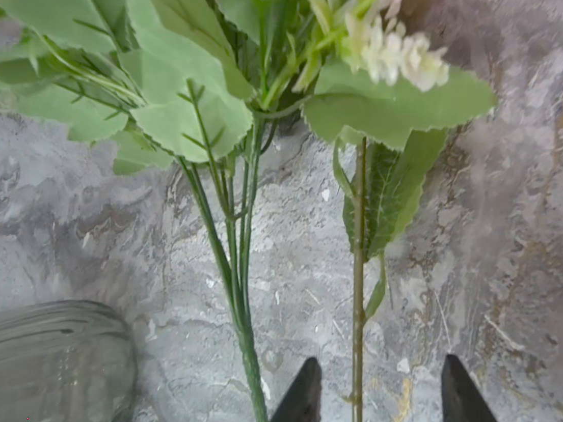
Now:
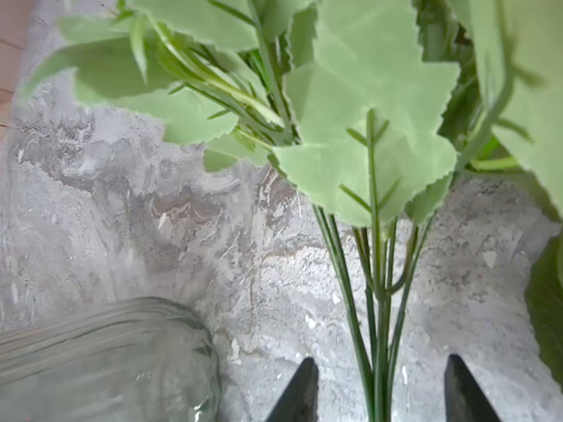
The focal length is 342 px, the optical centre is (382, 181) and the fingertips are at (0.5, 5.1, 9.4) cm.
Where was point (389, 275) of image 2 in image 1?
[232, 204]
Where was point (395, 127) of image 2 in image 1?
[209, 89]
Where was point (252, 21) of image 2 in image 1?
[108, 32]
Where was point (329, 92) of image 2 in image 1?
[156, 68]
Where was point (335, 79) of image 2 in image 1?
[157, 58]
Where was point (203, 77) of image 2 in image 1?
[81, 73]
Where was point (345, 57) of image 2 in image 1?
[157, 43]
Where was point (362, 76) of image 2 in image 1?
[174, 56]
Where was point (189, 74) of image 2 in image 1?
[71, 71]
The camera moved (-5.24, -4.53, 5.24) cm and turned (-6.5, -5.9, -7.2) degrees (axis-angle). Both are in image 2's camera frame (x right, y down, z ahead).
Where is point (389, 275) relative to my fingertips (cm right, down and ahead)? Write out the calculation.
In image 1: (232, 204)
Lens distortion: small
Corrected for the turn = (232, 204) rotated by (6.5, 5.9, 7.2) degrees = (273, 149)
Parallax in y = 149 − 275 = -126 px
Pixels from centre = 149 − 181 = -32 px
Depth = (focal length × move down − pixels from centre × move ahead) ÷ parallax = (342 × (-4.53) − (-32) × 5.24) ÷ (-126) = (-1549.26 − (-167.68)) ÷ (-126) = -1381.58 ÷ (-126) = 11.0 cm
Right of the camera ≈ 0.2 cm
Down from the camera ≈ 2.8 cm
Offset = (right, down, depth) − fingertips = (0.2, 2.8, 11.0) − (0.5, 5.1, 9.4) = (-0.3, -2.3, 1.6) cm
Between the fingers? no
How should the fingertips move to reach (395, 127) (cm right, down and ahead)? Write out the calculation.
In image 1: (209, 89)
Lens distortion: small
Corrected for the turn = (209, 89) rotated by (6.5, 5.9, 7.2) degrees = (260, 32)
Parallax in x = 260 − 395 = -135 px
Pixels from centre = 260 − 382 = -122 px
Depth = (focal length × move right − pixels from centre × move ahead) ÷ parallax = (342 × (-5.24) − (-122) × 5.24) ÷ (-135) = (-1792.08 − (-639.28)) ÷ (-135) = -1152.8 ÷ (-135) = 8.5 cm
Right of the camera = (x − centre x) × depth ÷ focal length = (395 − 382) × 8.5 ÷ 342 = 0.3 cm
Down from the camera = (y − centre y) × depth ÷ focal length = (127 − 181) × 8.5 ÷ 342 = -1.3 cm
Offset = (right, down, depth) − fingertips = (0.3, -1.3, 8.5) − (0.5, 5.1, 9.4) = (-0.2, -6.4, -0.9) cm
Between the fingers? no
